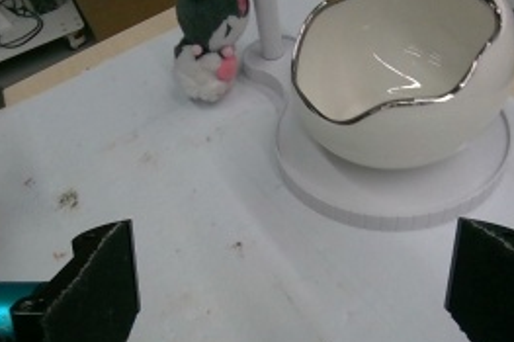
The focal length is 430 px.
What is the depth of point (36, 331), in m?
0.065
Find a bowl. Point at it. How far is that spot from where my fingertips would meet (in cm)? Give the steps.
Where the fingertips would meet: pixel (280, 260), depth ≈ 11.2 cm
Bowl: pixel (395, 77), depth ≈ 30.9 cm
Forward = object depth − fingertip depth = 30.9 − 11.2 = 19.7 cm
Right of the fingertips ≈ 10.0 cm
Down from the fingertips ≈ -12.0 cm
Straight-line distance = √(forward² + right² + down²) = √(19.7² + 10.0² + (-12.0)²) = 25.1 cm
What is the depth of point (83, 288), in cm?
7.6
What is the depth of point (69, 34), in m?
1.727
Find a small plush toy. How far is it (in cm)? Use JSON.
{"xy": [212, 38], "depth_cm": 33.5}
